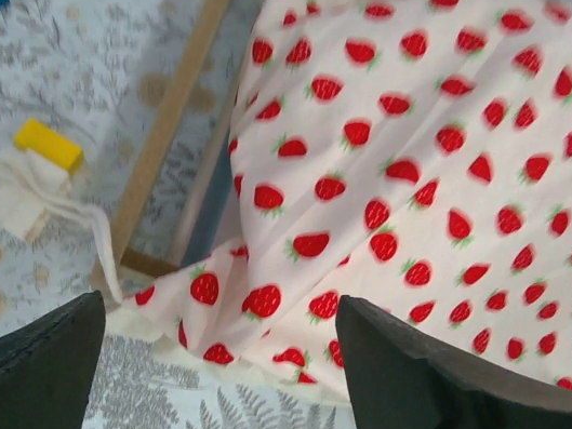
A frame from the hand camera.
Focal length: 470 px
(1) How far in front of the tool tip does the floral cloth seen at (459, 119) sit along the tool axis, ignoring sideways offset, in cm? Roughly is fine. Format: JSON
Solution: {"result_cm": 13}
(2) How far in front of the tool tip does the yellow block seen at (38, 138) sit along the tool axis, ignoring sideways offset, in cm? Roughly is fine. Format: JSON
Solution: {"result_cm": 23}
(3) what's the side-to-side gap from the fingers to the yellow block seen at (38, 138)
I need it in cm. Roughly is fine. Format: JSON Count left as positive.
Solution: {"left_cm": 15}
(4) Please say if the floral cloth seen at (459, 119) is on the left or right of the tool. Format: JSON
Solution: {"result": "right"}
